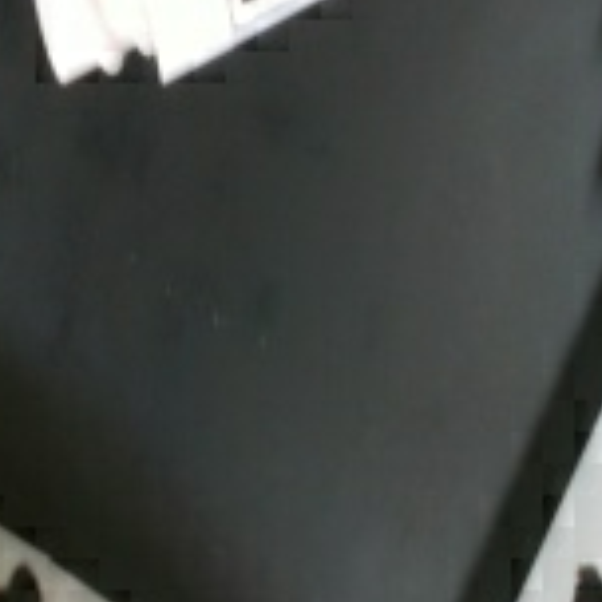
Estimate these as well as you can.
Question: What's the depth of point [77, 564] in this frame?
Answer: About 20.0 cm.

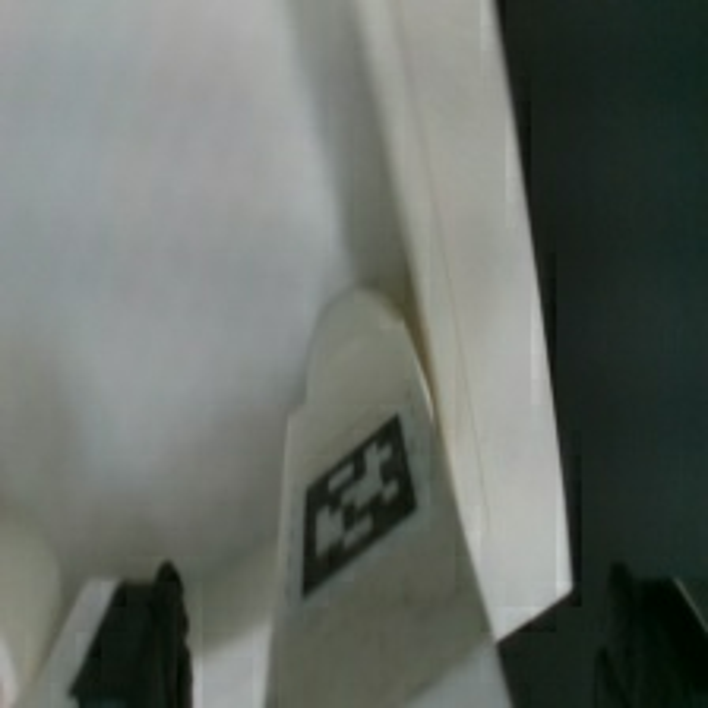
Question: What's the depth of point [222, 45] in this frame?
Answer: About 13.1 cm.

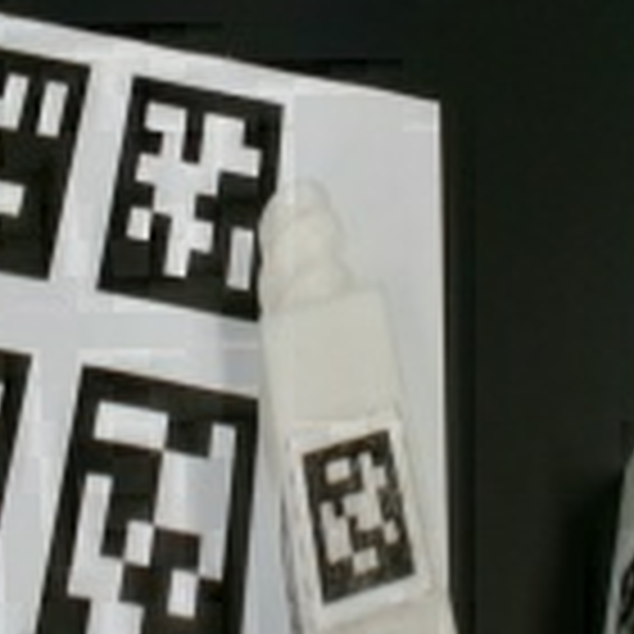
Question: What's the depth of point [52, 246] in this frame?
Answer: About 20.1 cm.

